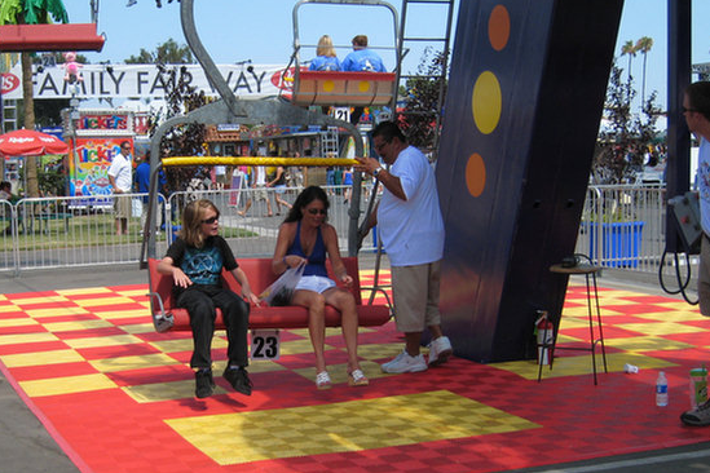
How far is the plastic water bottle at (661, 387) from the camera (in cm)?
697.3
